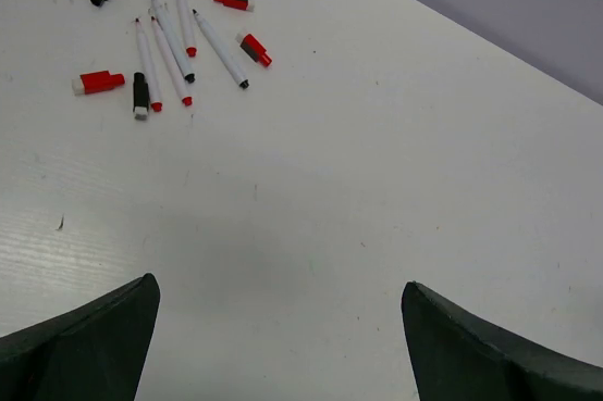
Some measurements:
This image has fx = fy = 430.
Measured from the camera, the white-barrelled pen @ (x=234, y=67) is 41.1 centimetres away.
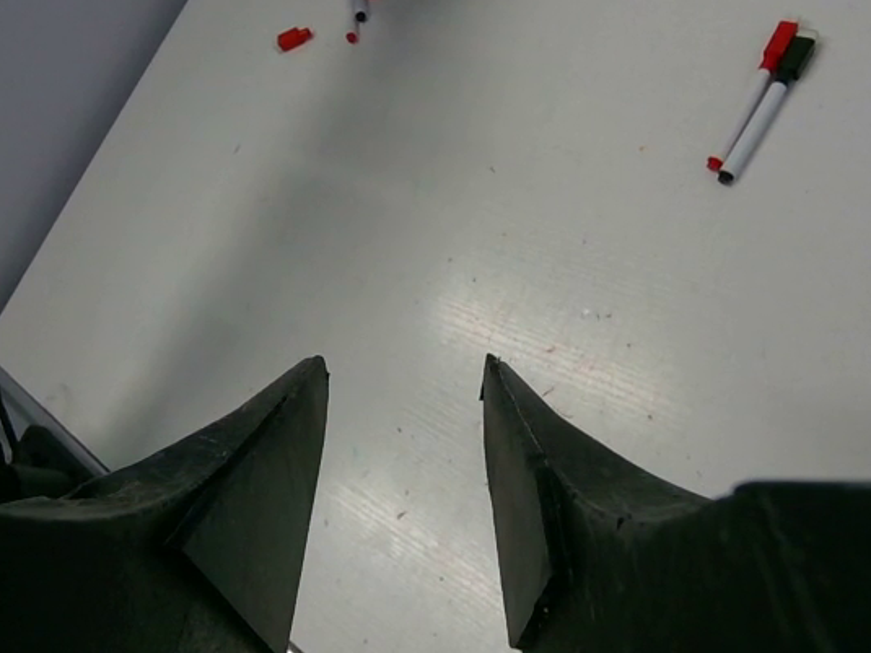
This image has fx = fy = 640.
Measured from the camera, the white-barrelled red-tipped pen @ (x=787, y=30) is 40.2 centimetres away.
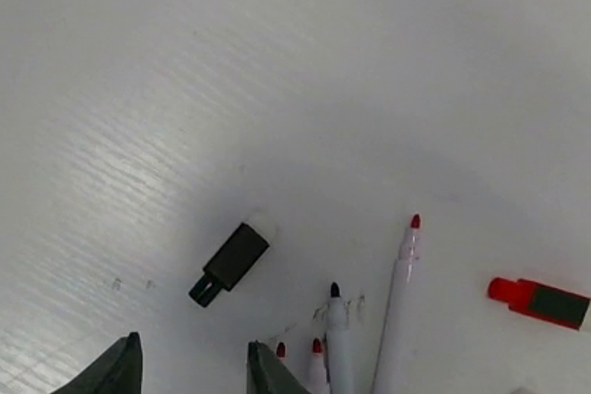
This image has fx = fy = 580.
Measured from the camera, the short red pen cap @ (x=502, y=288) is 21.4 centimetres away.
